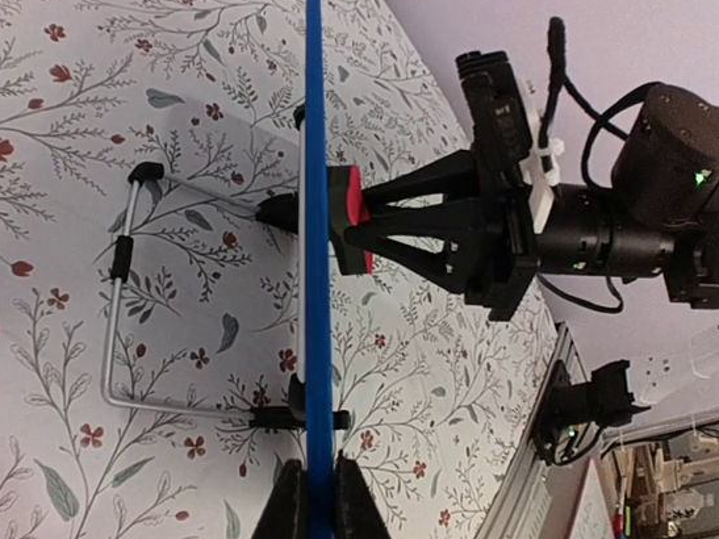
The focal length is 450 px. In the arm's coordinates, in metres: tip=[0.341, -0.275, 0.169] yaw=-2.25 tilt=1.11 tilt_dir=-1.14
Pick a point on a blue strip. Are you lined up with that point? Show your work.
Blue strip: at (318, 343)
Spot straight below the gripper: (110, 456)
Gap right in the image: about -0.007 m (measured in the arm's xy plane; from this camera angle, the point appears right of the landing spot)
Gap up in the image: about 0.030 m
Image right, in the arm's axes = (cos(yaw), sin(yaw)) = (cos(-2.25), sin(-2.25)) = (-0.628, -0.778)
Image up, in the arm's axes = (-sin(yaw), cos(yaw)) = (0.778, -0.628)
Move = gap right * image right + gap up * image up = -0.007 * (-0.628, -0.778) + 0.030 * (0.778, -0.628) = (0.028, -0.013) m
Goal = tip + move = (0.341, -0.275) + (0.028, -0.013) = (0.369, -0.288) m
Length of the move = sqrt(0.028^2 + (-0.013)^2) = 0.031 m
Lined up (within 0.02 m)? 0.031 >= 0.02, so no
